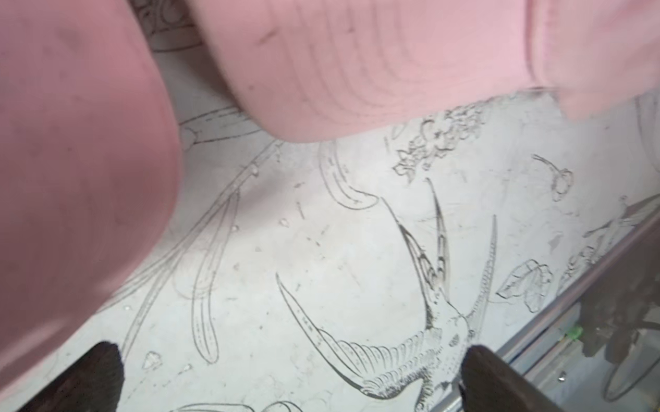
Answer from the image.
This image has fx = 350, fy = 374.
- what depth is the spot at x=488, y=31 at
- 8.6cm
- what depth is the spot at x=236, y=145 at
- 10.9cm
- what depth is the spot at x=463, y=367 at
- 11.0cm
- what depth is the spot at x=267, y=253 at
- 13.2cm
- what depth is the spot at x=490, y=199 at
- 19.7cm
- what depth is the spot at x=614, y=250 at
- 31.5cm
